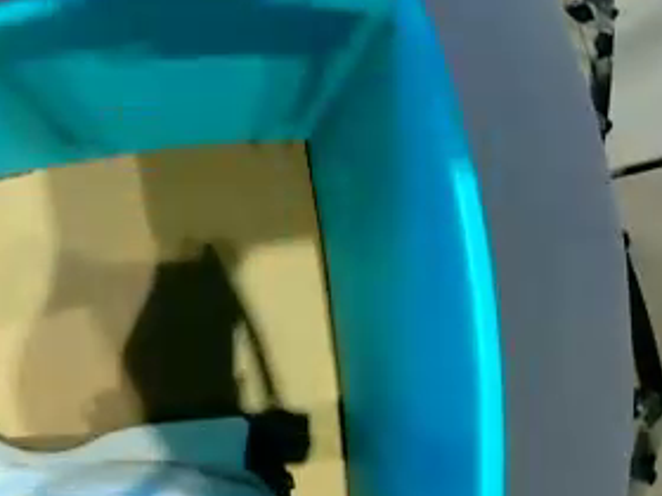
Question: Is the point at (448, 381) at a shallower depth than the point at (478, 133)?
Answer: Yes.

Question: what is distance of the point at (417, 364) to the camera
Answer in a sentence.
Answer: The point at (417, 364) has a depth from the camera of 16.9 cm.

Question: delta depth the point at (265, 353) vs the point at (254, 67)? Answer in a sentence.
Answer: The point at (265, 353) sits deeper in the scene than the point at (254, 67), by 6.7 cm.

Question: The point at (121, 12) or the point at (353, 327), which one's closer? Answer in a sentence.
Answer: Between the point at (353, 327) and the point at (121, 12), the one that comes first in depth is the point at (121, 12).

